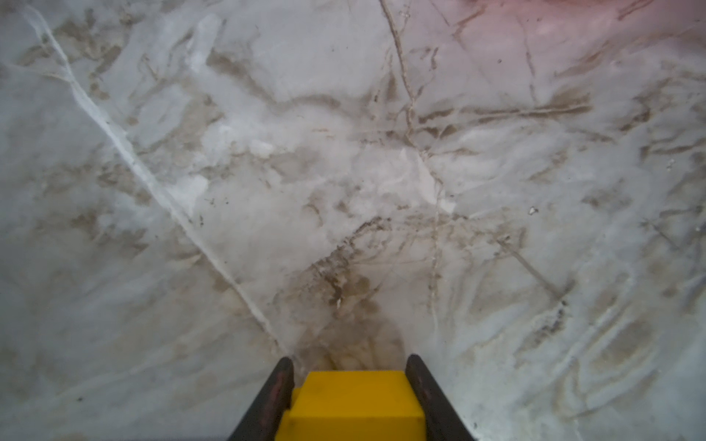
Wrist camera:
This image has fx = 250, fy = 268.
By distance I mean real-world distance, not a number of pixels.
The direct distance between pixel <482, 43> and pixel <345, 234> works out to 4.3 in.
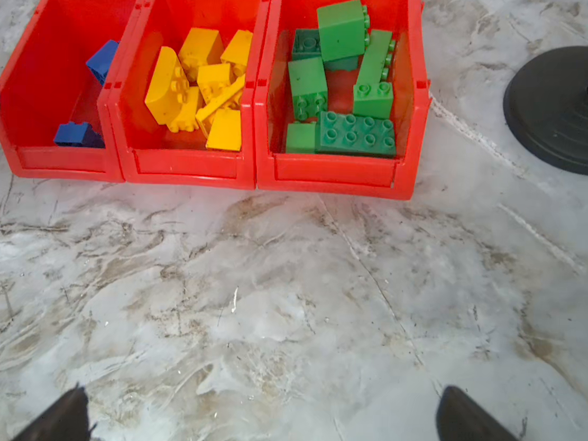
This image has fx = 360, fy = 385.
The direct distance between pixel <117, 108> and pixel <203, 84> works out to 3.5 in.
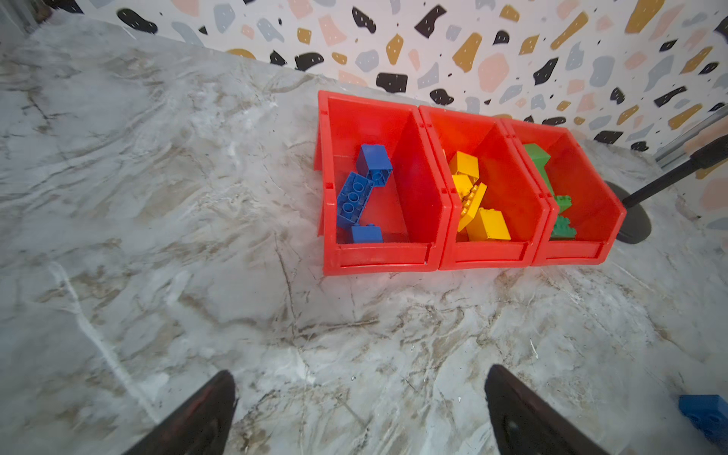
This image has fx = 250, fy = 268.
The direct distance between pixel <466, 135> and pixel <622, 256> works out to 12.0 in.
